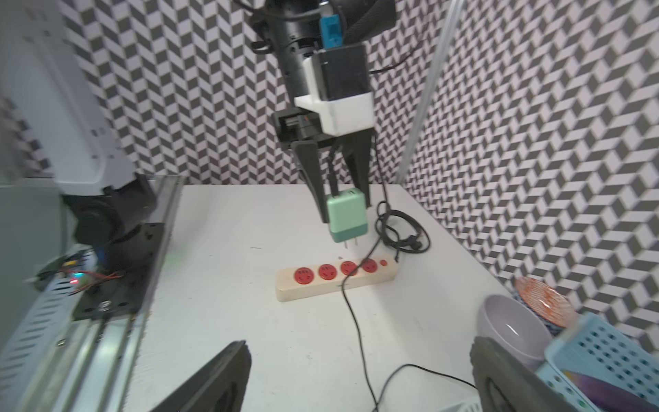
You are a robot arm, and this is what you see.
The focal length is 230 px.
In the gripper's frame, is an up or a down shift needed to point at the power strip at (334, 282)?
down

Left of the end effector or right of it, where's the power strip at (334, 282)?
left

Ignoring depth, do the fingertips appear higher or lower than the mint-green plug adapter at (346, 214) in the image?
lower

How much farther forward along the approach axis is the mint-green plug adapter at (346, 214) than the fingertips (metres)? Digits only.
0.120

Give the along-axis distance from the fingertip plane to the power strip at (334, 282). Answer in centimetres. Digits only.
27.0

